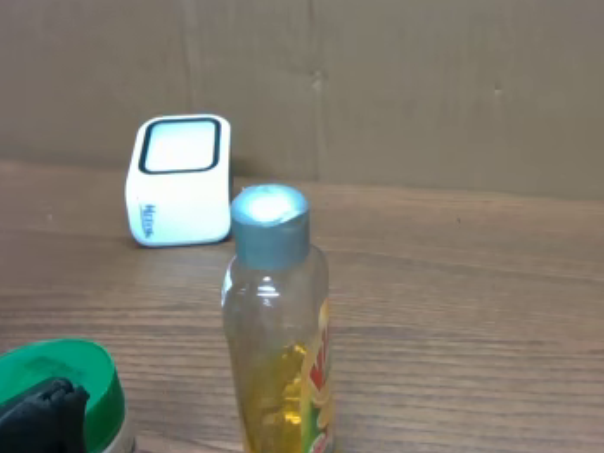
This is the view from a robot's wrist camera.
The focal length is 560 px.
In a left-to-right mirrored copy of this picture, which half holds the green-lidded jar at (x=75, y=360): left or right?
right
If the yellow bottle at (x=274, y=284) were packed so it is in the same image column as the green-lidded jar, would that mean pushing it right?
no
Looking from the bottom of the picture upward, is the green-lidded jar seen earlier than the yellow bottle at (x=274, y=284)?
yes
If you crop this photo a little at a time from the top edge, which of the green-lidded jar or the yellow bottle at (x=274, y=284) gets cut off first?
the yellow bottle
